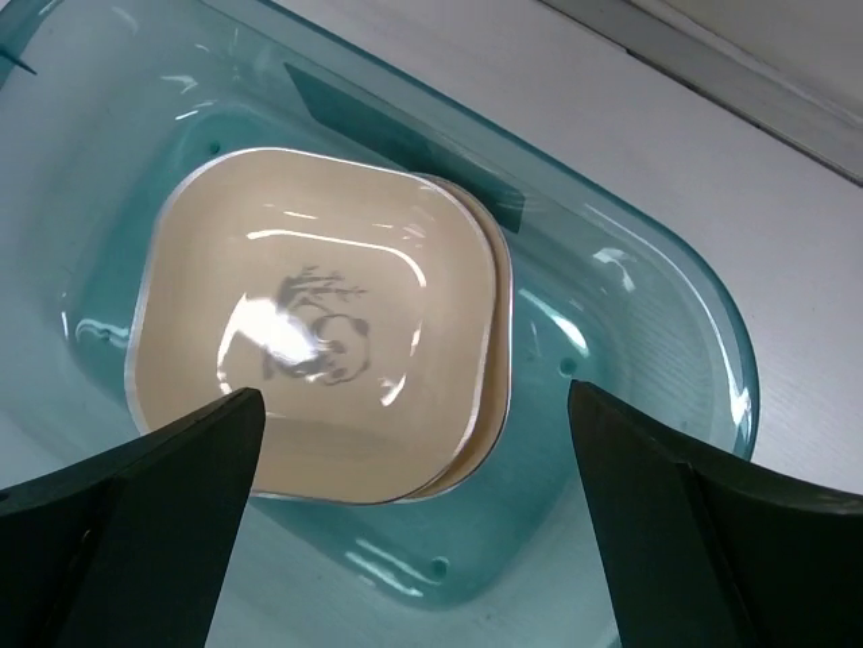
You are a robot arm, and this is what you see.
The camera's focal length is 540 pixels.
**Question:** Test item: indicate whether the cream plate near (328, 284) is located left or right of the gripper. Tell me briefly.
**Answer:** Measured against the claw, the cream plate near (328, 284) lies left.

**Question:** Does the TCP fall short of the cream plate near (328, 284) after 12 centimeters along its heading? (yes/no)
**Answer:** No.

